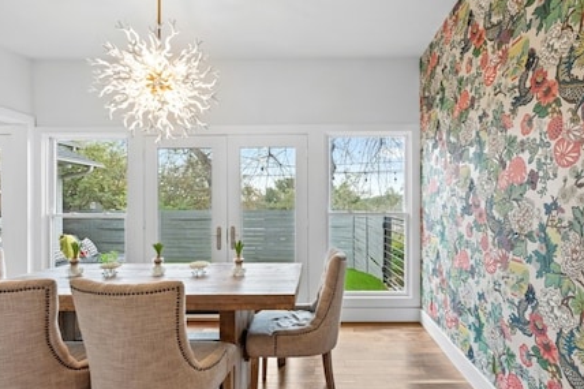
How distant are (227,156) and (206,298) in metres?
2.42

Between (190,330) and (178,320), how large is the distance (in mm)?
2512

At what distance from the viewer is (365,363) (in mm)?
3003

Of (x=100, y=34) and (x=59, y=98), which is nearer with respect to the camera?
(x=100, y=34)

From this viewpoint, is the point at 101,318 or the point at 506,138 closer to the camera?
the point at 101,318

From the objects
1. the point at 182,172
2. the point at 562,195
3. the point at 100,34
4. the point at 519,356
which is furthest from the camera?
the point at 182,172

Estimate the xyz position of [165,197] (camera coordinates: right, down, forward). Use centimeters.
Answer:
(-134, 4, 433)

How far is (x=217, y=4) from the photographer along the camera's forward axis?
306 cm

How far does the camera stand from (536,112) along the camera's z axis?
1746 mm

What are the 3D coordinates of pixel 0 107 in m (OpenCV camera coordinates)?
(-2.77, -0.83, 4.00)

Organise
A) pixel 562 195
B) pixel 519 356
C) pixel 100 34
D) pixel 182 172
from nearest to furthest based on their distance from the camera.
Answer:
pixel 562 195, pixel 519 356, pixel 100 34, pixel 182 172

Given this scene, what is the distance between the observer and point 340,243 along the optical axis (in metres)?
4.20

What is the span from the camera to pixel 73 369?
1.79 m

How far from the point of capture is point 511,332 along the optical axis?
201 cm

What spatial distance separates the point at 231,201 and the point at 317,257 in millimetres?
1099

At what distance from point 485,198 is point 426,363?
1.45 m

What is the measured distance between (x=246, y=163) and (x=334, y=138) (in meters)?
0.99

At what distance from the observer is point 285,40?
366 centimetres

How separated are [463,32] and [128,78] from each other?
7.65ft

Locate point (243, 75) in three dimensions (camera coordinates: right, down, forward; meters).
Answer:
(-0.49, -1.24, 4.19)

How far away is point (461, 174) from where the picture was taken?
2744 millimetres

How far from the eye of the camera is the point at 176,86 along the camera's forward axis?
2566mm

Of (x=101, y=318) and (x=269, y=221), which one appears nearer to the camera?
(x=101, y=318)
